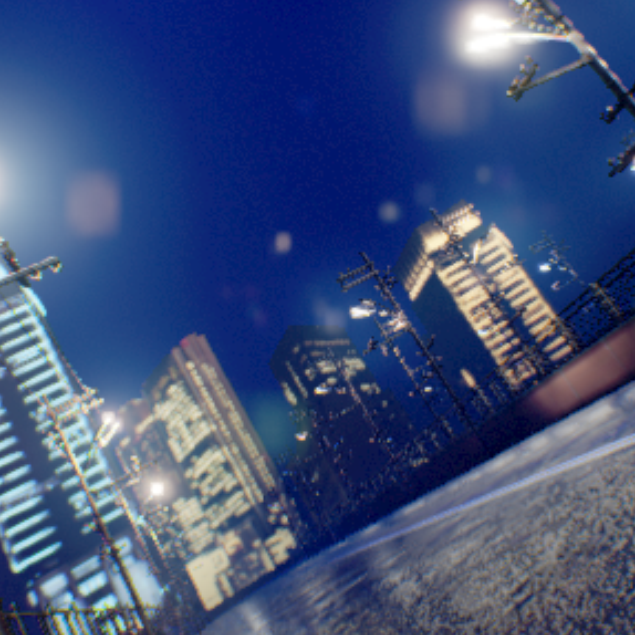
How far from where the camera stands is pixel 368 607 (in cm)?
810

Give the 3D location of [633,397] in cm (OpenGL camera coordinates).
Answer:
(587, -143, -1279)

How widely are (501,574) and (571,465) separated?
3988 millimetres

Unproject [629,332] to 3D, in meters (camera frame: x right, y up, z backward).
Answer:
(8.02, -0.35, -17.61)

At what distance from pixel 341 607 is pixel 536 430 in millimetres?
15982

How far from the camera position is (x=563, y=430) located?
16440 millimetres

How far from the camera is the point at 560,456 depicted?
10681 millimetres

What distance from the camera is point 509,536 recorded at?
654 centimetres

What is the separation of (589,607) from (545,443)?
13.3 m

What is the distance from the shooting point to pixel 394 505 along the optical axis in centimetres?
4536

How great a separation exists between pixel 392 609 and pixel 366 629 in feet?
1.02

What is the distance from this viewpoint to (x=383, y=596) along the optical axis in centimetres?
817

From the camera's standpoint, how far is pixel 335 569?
67.4ft

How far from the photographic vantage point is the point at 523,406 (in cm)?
2442

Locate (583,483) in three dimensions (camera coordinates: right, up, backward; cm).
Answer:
(258, -157, -679)

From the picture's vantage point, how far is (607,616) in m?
2.96
